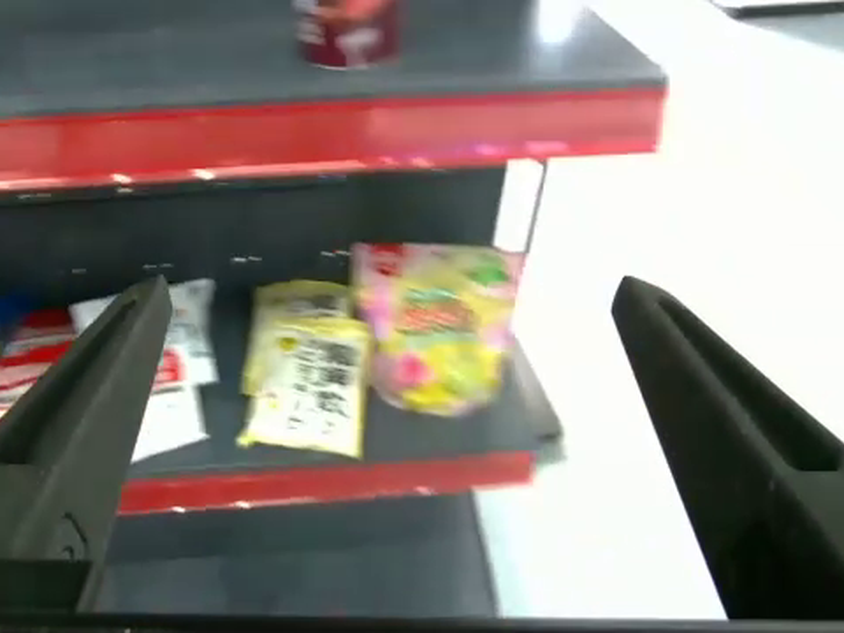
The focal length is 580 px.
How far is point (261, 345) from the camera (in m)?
0.741
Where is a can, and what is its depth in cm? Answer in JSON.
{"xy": [349, 34], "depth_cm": 35.1}
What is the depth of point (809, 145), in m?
2.068
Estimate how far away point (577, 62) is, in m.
0.365
